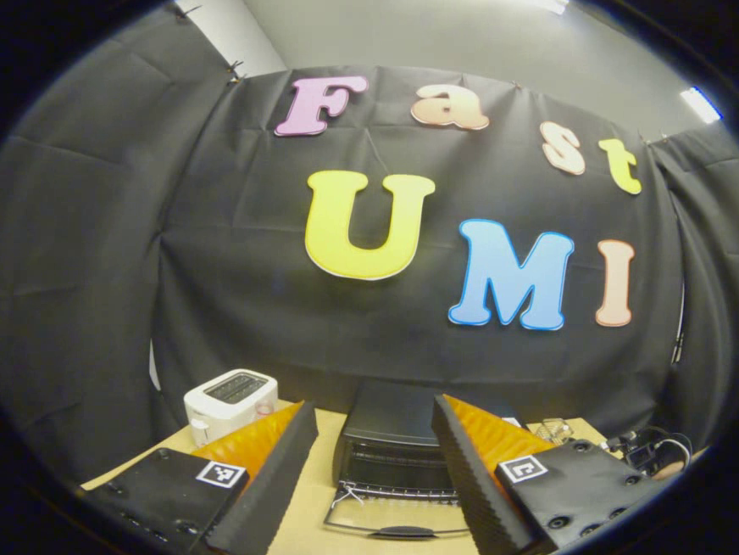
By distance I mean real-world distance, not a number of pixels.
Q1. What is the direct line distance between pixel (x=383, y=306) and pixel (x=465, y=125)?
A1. Approx. 0.697 m

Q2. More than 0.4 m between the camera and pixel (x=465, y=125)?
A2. Yes

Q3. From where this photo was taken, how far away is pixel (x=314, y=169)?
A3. Approx. 0.740 m

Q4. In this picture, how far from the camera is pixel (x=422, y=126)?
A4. Approx. 0.714 m

